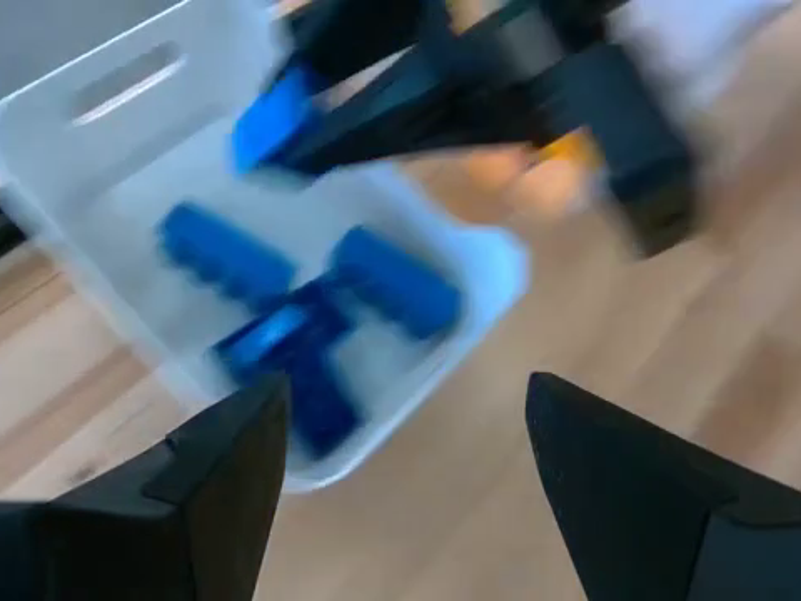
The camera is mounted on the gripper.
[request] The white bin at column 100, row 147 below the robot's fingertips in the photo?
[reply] no
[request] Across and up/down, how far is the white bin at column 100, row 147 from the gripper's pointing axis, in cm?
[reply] 14.2 cm to the left, 3.8 cm up
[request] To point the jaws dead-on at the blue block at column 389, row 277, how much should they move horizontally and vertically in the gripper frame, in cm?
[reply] 0.1 cm to the left, 2.1 cm down
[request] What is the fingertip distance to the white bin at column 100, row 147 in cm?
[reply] ~23.0 cm
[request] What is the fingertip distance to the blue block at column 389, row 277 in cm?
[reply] ~15.5 cm
